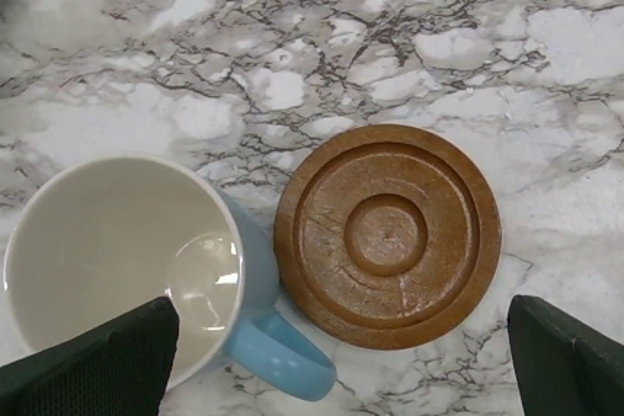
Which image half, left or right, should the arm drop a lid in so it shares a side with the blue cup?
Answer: left
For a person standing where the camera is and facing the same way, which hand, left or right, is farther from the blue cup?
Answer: right
